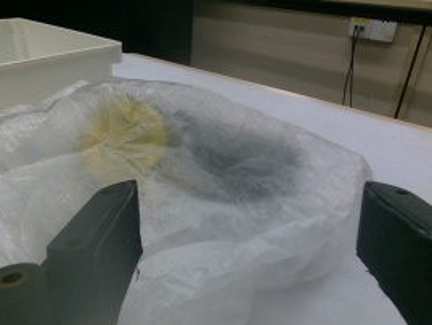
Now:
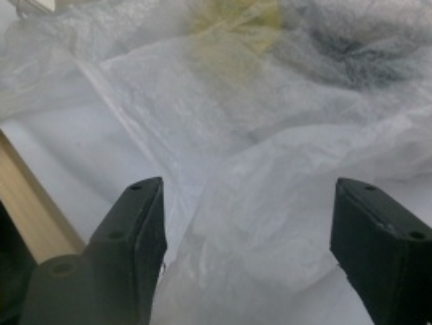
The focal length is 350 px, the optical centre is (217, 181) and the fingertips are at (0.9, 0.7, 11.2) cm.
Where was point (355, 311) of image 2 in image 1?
out of view
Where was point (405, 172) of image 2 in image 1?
[286, 282]
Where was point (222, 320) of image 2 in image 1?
out of view
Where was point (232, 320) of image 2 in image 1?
out of view
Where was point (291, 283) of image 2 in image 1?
out of view
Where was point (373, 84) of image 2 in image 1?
[246, 199]
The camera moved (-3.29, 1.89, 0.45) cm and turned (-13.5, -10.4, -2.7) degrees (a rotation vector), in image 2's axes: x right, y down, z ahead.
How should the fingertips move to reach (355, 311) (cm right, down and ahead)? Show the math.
Same point in image 1: out of view, so can't triangulate
Estimated depth ≈ 15.8 cm
Right of the camera = (x − centre x) × depth ÷ focal length = (355 − 217) × 15.8 ÷ 350 = 6.2 cm
Down from the camera = (y − centre y) × depth ÷ focal length = (311 − 181) × 15.8 ÷ 350 = 5.9 cm
Offset = (right, down, depth) − fingertips = (6.2, 5.9, 15.8) − (0.9, 0.7, 11.2) = (5.3, 5.2, 4.6) cm
Would the fingertips close on that exact spot? no
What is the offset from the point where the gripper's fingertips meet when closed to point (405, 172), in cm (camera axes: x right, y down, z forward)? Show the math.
Same point in image 1: (286, 282)
Lens distortion: small
Corrected for the turn = (286, 282) rotated by (13.5, 10.4, 2.7) degrees = (348, 204)
Parallax in x = 348 − 405 = -57 px
Pixels from centre = 348 − 217 = 131 px
Depth = (focal length × move right − pixels from centre × move ahead) ÷ parallax = (350 × (-3.29) − 131 × 0.45) ÷ (-57) = (-1151.5 − 58.95) ÷ (-57) = -1210.45 ÷ (-57) = 21.2 cm
Right of the camera = (x − centre x) × depth ÷ focal length = (405 − 217) × 21.2 ÷ 350 = 11.4 cm
Down from the camera = (y − centre y) × depth ÷ focal length = (172 − 181) × 21.2 ÷ 350 = -0.5 cm
Offset = (right, down, depth) − fingertips = (11.4, -0.5, 21.2) − (0.9, 0.7, 11.2) = (10.5, -1.2, 10.0) cm
Would the fingertips close on that exact spot? no
